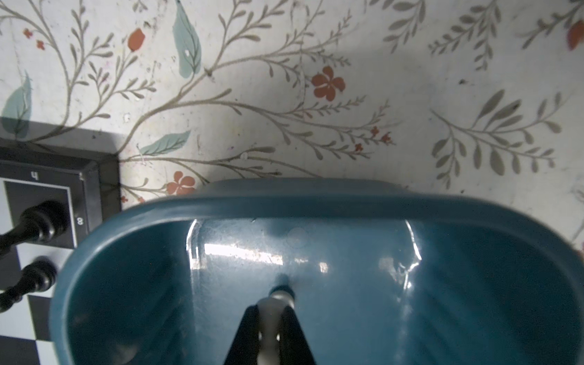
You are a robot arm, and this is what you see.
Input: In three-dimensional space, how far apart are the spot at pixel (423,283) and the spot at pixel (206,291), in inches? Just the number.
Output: 4.9
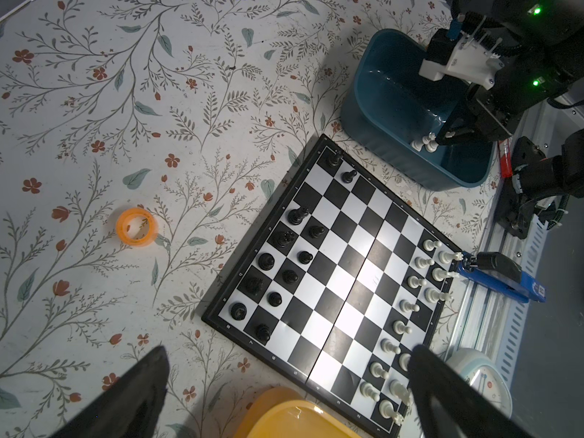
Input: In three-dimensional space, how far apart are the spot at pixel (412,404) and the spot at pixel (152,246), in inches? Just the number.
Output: 15.7
